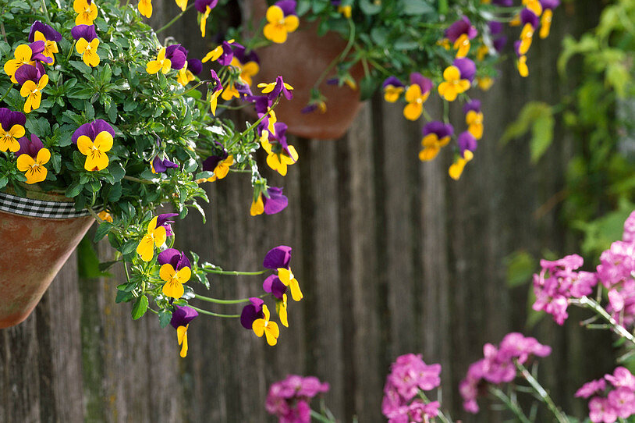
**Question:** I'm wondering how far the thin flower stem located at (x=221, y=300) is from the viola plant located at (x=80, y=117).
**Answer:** 8.1 inches

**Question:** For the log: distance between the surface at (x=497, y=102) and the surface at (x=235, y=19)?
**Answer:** 17.8 inches

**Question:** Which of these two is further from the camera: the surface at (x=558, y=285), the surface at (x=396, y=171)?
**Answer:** The surface at (x=396, y=171)

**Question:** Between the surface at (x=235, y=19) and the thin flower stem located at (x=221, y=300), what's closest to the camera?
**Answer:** The thin flower stem located at (x=221, y=300)

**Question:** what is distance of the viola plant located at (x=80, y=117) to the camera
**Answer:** 35.4 inches

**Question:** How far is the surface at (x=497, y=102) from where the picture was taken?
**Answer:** 62.7 inches

